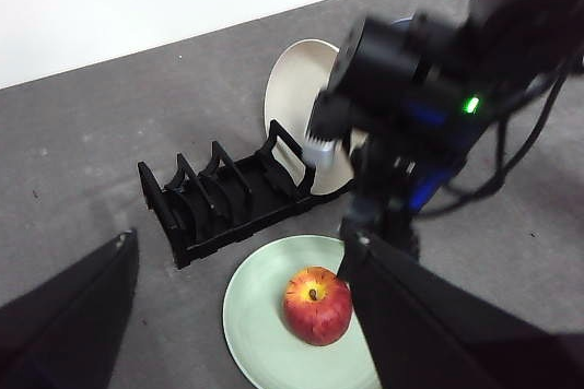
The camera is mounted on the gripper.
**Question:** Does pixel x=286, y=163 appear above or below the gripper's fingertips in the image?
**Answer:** Above

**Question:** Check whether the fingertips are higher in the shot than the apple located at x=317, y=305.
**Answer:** Yes

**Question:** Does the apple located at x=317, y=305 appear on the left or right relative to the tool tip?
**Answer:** Right

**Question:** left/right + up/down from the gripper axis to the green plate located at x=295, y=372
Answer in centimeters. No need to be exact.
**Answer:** Right by 5cm, down by 32cm

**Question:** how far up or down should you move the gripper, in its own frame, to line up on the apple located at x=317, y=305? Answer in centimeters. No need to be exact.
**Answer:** Down by 25cm

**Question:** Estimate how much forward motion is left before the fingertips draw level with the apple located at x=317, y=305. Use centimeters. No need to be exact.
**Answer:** Around 29cm

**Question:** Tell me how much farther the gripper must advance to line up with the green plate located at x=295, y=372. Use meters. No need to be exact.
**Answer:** Around 0.28m

